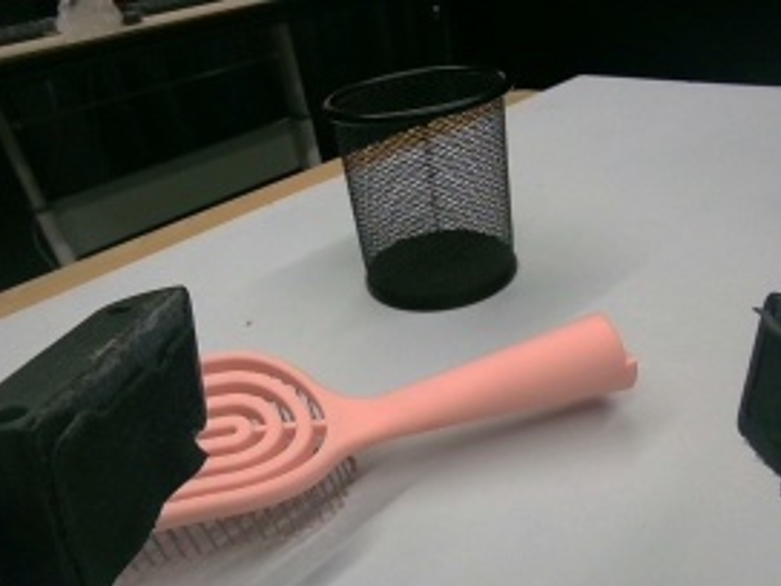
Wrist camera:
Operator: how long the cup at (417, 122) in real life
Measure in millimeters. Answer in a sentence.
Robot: I'd put the cup at (417, 122) at 128 millimeters.
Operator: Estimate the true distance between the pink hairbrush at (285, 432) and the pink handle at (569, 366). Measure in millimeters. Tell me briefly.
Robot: About 100 millimeters, straight-line.
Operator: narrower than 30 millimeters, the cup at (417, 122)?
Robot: No.
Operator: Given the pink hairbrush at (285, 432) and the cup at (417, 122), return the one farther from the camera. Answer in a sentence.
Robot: I'd go with the cup.
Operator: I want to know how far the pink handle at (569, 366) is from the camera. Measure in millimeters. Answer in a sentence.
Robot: I'd say 217 millimeters.
